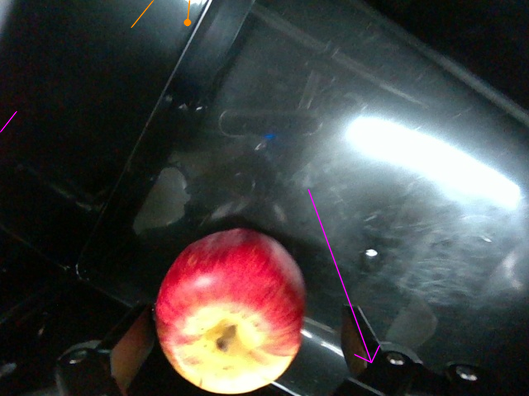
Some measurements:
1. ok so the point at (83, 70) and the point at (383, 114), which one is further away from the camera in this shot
point at (383, 114)
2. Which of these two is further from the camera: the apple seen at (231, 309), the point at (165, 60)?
point at (165, 60)
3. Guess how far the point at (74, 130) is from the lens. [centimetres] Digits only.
12.8
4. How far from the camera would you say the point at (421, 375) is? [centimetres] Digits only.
10.2
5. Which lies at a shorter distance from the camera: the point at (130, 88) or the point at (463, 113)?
point at (130, 88)
